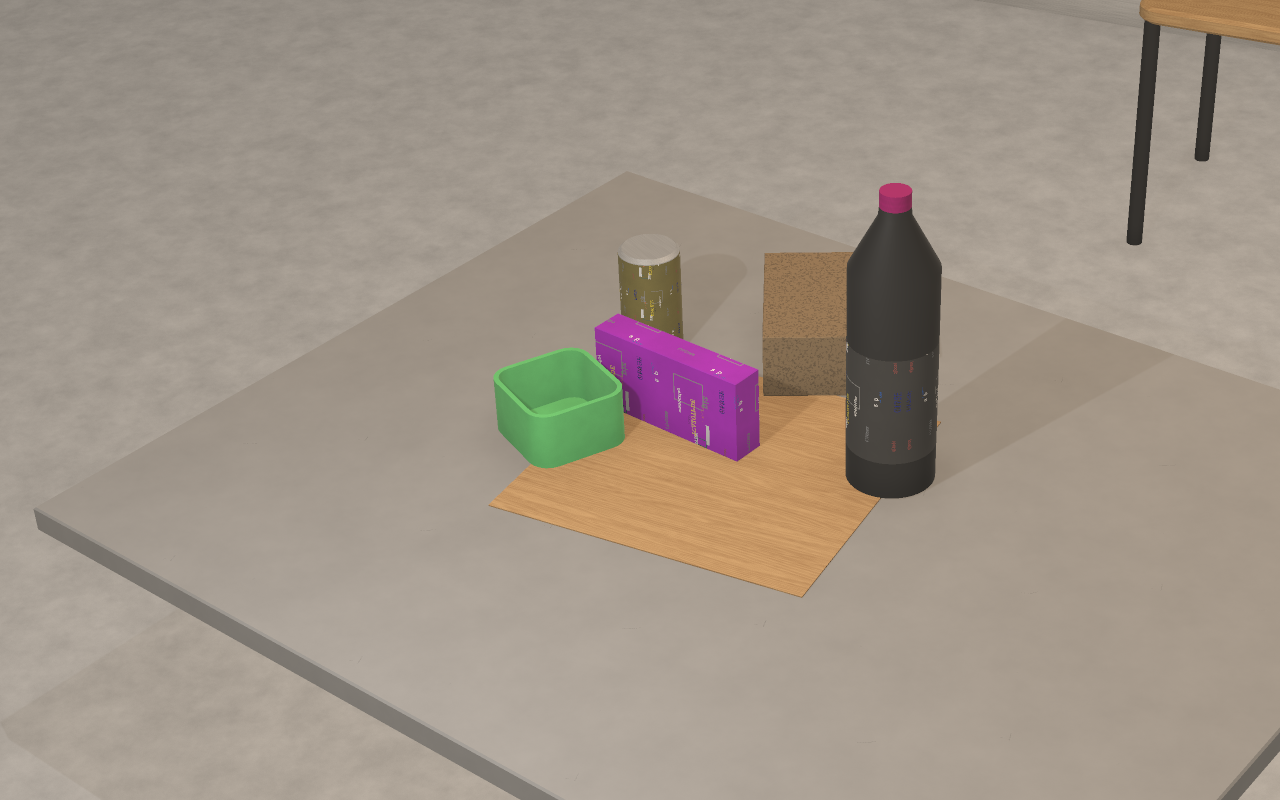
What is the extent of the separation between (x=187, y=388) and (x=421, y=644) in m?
1.877

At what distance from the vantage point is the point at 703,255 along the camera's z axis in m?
2.600

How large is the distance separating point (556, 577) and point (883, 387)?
1.162 ft

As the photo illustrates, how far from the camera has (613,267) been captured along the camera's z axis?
2585 mm

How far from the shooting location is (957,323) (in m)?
2.443

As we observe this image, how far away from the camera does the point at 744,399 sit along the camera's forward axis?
2201mm

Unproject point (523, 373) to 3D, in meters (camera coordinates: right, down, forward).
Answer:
(-0.120, -0.027, 2.297)

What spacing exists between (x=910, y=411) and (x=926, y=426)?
1.22 inches

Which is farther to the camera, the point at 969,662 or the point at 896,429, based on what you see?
the point at 896,429

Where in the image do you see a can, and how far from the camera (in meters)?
[651, 282], 2.349 meters

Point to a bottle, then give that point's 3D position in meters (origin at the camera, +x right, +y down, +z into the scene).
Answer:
[892,353], at (0.235, -0.043, 2.077)

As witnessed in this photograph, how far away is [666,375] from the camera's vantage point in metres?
2.243

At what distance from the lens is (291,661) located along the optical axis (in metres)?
2.015

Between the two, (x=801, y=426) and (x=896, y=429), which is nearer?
(x=896, y=429)

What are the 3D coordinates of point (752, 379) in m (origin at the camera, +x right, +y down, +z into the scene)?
(0.111, -0.020, 2.201)

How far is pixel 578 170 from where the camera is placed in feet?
14.492

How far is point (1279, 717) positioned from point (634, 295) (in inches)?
32.37

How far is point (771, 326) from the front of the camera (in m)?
2.311

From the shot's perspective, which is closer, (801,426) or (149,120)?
(801,426)
